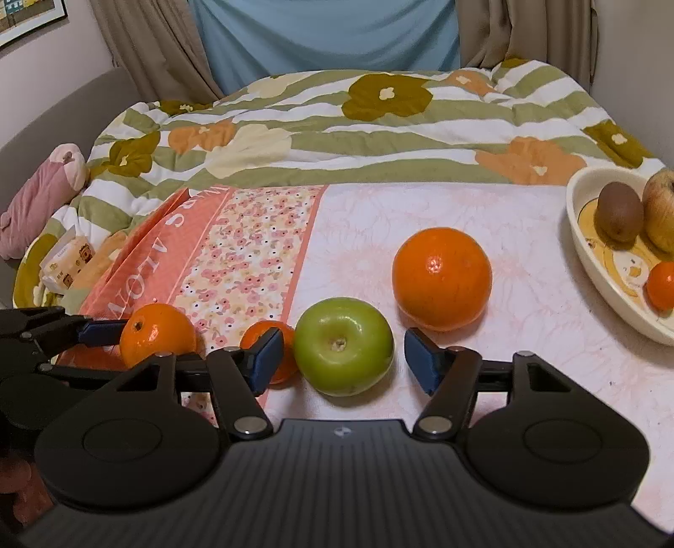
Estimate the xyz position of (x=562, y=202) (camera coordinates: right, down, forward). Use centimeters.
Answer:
(21.0, -5.5, 24.3)

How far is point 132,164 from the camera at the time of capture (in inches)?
30.37

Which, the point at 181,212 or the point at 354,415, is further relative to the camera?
the point at 181,212

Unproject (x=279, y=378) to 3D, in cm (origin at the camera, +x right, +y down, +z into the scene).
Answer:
(-3.6, 6.9, 17.2)

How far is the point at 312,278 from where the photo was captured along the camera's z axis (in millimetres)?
235

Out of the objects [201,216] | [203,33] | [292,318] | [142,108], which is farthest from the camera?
[203,33]

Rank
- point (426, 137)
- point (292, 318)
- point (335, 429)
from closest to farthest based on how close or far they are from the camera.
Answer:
point (335, 429), point (292, 318), point (426, 137)

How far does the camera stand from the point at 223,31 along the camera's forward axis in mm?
1107

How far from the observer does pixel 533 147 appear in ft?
1.968

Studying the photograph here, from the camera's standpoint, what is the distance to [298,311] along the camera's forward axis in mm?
217

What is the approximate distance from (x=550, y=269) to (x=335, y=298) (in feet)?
0.547

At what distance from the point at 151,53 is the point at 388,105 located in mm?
1164

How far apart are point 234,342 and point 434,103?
749 mm

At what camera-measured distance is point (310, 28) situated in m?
1.112

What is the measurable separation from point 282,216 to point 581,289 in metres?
0.264

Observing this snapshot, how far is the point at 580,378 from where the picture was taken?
144 millimetres

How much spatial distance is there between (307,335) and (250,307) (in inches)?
3.51

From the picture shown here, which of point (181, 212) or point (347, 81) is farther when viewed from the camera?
point (347, 81)

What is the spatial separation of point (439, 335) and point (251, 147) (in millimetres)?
753

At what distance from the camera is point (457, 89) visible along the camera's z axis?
71.7cm

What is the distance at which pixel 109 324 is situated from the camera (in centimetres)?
17.3

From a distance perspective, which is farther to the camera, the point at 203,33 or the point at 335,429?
the point at 203,33

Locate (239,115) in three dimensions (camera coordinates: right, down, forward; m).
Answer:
(-0.331, -0.470, 0.902)
